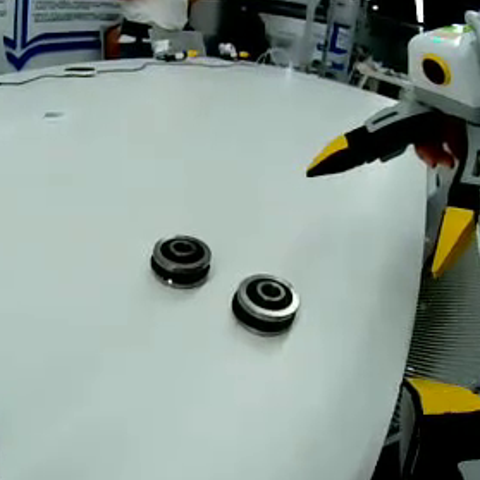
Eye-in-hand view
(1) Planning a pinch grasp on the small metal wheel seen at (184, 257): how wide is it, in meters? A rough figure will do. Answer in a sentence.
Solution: The real width of the small metal wheel seen at (184, 257) is roughly 0.04 meters.
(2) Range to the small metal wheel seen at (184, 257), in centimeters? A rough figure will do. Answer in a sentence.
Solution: The small metal wheel seen at (184, 257) is at a depth of 25 centimeters.
